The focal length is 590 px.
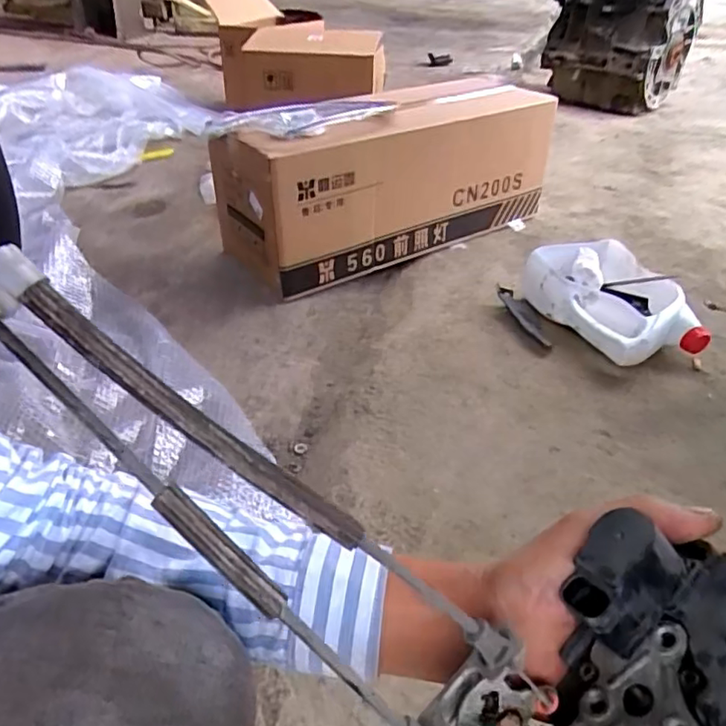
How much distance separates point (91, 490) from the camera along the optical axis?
32.2 centimetres

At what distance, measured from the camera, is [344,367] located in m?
1.04

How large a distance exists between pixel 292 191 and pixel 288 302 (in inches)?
8.84

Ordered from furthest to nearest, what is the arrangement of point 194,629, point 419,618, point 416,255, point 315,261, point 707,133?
1. point 707,133
2. point 416,255
3. point 315,261
4. point 419,618
5. point 194,629

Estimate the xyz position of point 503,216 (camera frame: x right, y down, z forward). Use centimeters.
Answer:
(34.0, -35.4, 141.8)

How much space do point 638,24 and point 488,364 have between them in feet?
5.64

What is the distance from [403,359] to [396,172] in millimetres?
386

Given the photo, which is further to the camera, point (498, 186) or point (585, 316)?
point (498, 186)

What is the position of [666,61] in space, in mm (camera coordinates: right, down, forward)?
(1070, -1065, 2076)

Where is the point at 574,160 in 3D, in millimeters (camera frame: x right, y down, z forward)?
(672, -644, 1869)

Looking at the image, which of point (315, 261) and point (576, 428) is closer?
point (576, 428)

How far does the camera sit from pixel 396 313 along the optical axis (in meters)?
1.15

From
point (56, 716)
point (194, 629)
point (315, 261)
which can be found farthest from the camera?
point (315, 261)

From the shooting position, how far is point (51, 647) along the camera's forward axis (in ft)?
0.67

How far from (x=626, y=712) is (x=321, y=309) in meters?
1.00

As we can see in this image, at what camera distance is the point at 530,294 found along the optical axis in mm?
1125

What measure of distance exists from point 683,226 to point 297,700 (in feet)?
4.61

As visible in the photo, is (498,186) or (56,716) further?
(498,186)

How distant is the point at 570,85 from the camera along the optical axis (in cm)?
233.7

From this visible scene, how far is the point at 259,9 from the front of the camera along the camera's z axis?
6.757ft

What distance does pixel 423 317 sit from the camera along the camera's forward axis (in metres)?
1.13

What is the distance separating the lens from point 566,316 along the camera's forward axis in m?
1.04

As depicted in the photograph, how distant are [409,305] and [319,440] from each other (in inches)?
15.68
